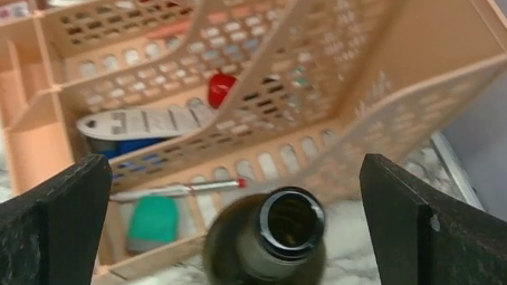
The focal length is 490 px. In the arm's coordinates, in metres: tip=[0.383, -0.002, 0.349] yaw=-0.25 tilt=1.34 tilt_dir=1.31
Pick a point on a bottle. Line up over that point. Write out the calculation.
Bottle: at (262, 252)
Spot straight below the gripper: (233, 239)
Error right in the picture ≈ 0.011 m
Error up in the picture ≈ -0.017 m
Picture right, in the arm's axes = (cos(yaw), sin(yaw)) = (cos(-0.25), sin(-0.25)) = (0.969, -0.247)
Picture up, in the arm's axes = (-sin(yaw), cos(yaw)) = (0.247, 0.969)
Move = error right × picture right + error up × picture up = 0.011 × (0.969, -0.247) + (-0.017) × (0.247, 0.969) = (0.006, -0.019) m
Goal = tip + move = (0.383, -0.002) + (0.006, -0.019) = (0.389, -0.021) m
Distance to move = √(0.006² + (-0.019)²) = 0.01992 m
Lined up already (within 0.02 m)? 0.01992 < 0.02, so yes
